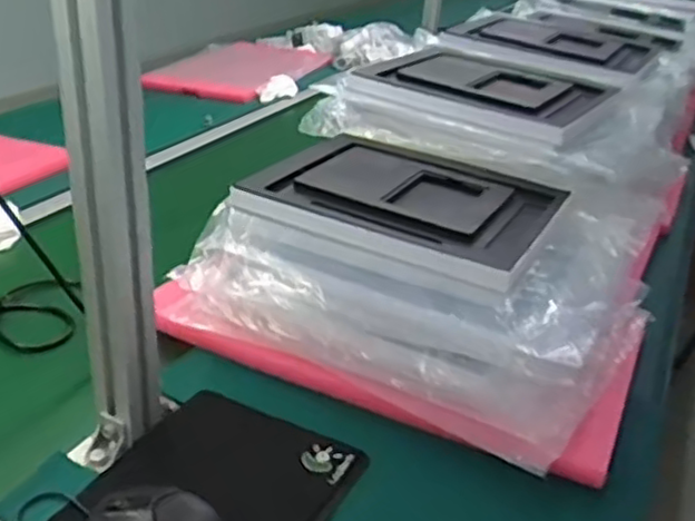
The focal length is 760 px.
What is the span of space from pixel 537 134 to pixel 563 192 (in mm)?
88

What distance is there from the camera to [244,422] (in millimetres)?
746

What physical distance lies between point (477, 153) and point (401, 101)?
0.429ft

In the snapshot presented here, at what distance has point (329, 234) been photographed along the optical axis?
0.770m

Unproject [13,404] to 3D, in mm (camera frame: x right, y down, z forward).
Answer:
(-353, 153, 789)

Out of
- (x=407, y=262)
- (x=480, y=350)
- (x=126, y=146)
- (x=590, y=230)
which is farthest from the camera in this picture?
(x=590, y=230)

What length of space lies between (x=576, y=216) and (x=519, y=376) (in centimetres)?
24.7

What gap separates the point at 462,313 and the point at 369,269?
0.351 feet

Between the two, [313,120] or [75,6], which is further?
[313,120]

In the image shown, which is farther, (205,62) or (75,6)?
(205,62)

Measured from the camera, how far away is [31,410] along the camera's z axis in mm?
789

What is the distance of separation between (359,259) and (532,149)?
270 millimetres

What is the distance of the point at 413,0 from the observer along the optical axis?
2.391 meters

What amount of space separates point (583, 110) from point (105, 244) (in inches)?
28.93

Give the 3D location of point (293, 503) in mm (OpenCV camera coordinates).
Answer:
(-53, 236, 735)

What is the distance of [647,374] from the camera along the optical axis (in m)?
0.766

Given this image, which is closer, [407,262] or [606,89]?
[407,262]

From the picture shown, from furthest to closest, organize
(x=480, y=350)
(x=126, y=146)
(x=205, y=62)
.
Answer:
(x=205, y=62) → (x=480, y=350) → (x=126, y=146)

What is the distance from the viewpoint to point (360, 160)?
0.891m

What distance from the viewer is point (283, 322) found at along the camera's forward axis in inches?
29.90

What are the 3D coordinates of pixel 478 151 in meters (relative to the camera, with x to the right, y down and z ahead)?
(0.154, -0.128, 0.902)

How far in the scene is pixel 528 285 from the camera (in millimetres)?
708

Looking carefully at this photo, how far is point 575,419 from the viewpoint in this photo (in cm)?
63.1
